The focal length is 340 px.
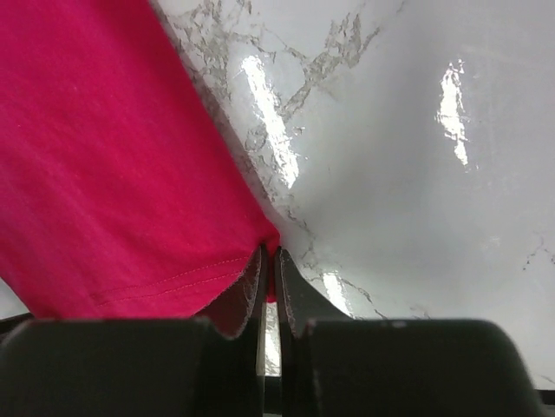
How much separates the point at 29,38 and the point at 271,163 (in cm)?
10.4

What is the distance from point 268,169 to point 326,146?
2.5 cm

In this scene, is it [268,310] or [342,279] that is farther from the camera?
[268,310]

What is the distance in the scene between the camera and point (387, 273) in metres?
0.140

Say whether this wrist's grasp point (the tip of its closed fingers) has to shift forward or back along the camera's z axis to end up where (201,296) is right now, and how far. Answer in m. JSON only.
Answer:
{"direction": "forward", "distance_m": 0.027}

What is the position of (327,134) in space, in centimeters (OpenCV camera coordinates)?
(1.8, -2.6, 11.8)

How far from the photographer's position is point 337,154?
0.396 feet

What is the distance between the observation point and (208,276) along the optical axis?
16.6 centimetres

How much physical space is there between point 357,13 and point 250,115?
1.87 inches

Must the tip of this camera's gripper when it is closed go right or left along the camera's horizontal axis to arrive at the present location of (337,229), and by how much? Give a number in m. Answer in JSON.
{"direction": "right", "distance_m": 0.027}

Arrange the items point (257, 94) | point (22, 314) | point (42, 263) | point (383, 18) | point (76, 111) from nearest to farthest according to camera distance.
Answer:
1. point (383, 18)
2. point (257, 94)
3. point (76, 111)
4. point (42, 263)
5. point (22, 314)

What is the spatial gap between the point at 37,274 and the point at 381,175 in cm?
21.7

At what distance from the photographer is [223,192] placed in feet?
0.453

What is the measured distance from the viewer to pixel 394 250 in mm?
134

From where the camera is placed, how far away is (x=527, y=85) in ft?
0.309

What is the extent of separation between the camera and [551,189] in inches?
4.15

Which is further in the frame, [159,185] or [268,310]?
[268,310]

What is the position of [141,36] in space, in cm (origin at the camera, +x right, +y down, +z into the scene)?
(-4.6, -6.0, 11.6)

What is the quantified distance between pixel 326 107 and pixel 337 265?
2.64 inches

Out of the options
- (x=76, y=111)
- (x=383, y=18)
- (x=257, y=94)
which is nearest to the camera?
(x=383, y=18)

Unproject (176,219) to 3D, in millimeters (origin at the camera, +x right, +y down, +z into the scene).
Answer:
(-45, 5, 153)

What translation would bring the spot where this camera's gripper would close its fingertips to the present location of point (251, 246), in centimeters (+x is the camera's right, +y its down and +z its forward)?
(-0.9, -0.5, -0.1)

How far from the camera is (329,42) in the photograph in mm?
103

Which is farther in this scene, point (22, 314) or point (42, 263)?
point (22, 314)

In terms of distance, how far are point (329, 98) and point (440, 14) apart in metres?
0.038

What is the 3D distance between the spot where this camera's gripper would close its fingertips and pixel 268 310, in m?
0.039

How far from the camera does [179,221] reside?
153 millimetres
